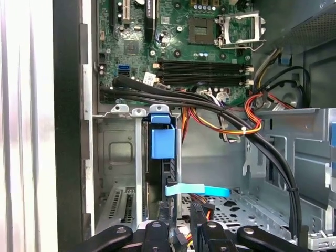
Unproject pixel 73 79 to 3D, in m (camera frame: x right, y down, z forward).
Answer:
(-0.072, -0.038, 0.158)

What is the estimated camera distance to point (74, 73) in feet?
0.520

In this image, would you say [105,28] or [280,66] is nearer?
[105,28]

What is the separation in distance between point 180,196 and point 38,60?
292mm

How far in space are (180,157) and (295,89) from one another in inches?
11.43

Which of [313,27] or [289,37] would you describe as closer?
[313,27]

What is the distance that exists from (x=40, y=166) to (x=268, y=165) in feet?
1.228

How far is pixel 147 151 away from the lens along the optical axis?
0.189 meters

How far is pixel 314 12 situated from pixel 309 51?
0.155 meters

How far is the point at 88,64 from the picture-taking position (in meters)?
0.166

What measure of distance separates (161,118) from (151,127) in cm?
1.5

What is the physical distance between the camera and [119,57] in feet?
1.026

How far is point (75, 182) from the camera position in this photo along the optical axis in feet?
0.527

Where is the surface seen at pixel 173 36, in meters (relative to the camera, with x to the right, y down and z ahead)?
(0.008, -0.144, 0.323)

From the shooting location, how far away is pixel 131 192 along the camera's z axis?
0.313 meters

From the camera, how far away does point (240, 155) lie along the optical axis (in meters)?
0.366

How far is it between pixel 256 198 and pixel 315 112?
17.2cm

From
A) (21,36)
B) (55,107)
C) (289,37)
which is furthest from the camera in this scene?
(21,36)

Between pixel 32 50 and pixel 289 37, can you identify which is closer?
pixel 289 37

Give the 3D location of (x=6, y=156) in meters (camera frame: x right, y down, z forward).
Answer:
(-0.245, 0.043, 0.311)

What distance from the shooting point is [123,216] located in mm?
230

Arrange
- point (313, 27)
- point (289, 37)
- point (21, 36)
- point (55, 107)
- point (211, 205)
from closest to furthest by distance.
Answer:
1. point (55, 107)
2. point (211, 205)
3. point (313, 27)
4. point (289, 37)
5. point (21, 36)

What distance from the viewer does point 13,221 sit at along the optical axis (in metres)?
0.316
